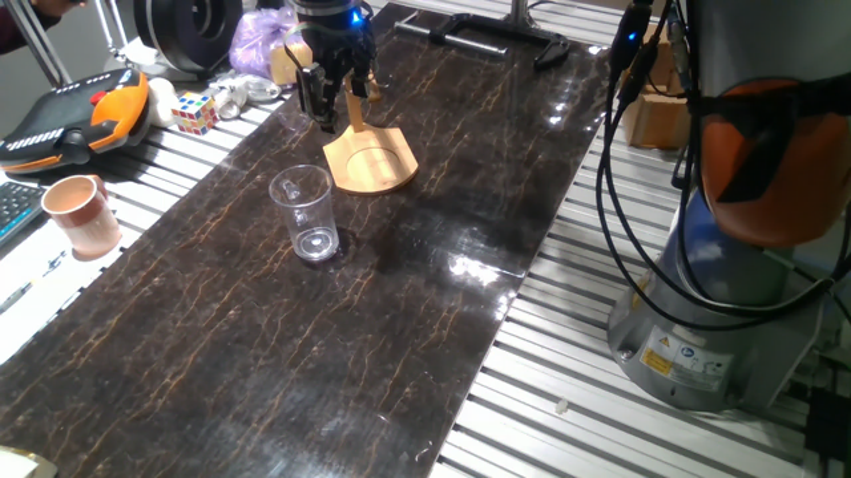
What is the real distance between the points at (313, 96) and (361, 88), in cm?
13.0
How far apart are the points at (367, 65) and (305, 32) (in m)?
0.122
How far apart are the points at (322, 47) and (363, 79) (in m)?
0.121
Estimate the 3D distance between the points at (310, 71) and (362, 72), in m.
0.125
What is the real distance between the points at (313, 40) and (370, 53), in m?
0.120
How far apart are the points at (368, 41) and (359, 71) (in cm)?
4.2
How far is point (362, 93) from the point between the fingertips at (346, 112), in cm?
4.3
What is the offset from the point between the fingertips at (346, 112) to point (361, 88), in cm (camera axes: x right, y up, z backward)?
1.8, 3.7, -1.6
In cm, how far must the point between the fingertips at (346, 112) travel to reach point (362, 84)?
4.7
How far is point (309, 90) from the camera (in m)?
0.730
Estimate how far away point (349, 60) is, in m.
0.776
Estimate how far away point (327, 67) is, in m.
0.739
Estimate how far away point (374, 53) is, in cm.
82.5
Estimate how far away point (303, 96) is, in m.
0.739
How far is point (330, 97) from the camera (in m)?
0.763
